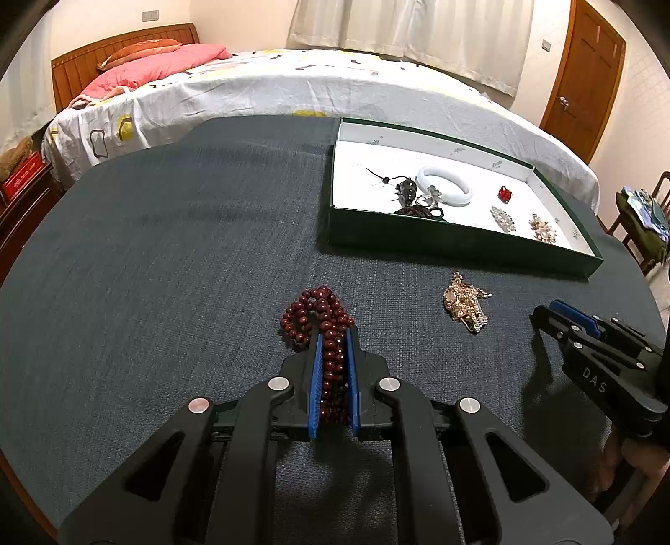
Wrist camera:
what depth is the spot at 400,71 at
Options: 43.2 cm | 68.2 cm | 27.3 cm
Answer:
68.2 cm
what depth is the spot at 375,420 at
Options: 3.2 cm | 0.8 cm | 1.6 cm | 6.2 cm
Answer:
6.2 cm
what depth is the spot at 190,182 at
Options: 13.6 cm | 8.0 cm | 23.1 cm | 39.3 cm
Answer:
23.1 cm
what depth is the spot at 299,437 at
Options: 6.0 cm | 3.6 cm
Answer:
6.0 cm
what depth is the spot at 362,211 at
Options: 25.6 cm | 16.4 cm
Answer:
16.4 cm
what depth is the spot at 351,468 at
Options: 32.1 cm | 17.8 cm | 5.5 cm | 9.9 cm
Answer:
9.9 cm
